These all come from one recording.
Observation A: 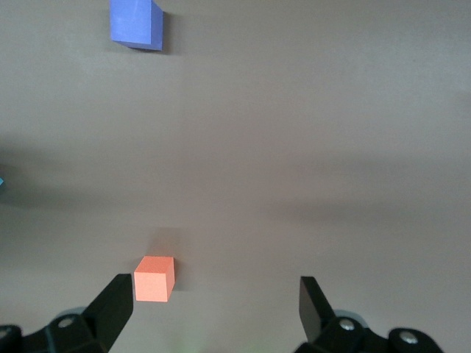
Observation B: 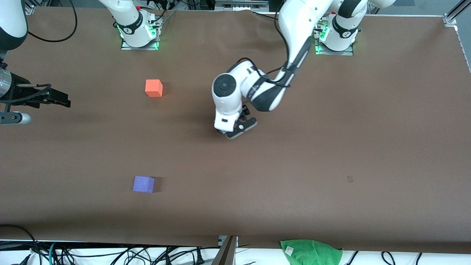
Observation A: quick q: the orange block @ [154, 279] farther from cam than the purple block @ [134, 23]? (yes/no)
yes
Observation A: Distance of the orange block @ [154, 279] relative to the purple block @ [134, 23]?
approximately 433 millimeters
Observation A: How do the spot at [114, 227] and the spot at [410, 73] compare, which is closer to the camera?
the spot at [410, 73]
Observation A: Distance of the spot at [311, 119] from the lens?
approximately 500 millimeters
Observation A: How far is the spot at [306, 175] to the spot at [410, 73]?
approximately 244 millimeters
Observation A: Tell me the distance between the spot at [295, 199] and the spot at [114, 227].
approximately 363 millimeters
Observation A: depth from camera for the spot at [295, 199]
approximately 543 millimeters
